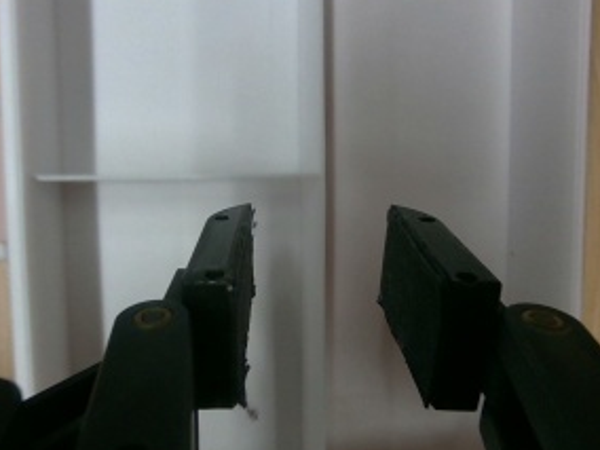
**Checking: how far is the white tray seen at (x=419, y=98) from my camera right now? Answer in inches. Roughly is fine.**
6in.

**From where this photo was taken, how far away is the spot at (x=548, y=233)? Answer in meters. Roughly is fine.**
0.15m.

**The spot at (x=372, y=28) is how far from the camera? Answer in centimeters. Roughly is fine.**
15cm.

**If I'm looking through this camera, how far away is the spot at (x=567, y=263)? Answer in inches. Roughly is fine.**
6in.

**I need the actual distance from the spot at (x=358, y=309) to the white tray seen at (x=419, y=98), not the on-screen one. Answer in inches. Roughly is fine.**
3in.

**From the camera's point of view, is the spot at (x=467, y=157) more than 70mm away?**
Yes.

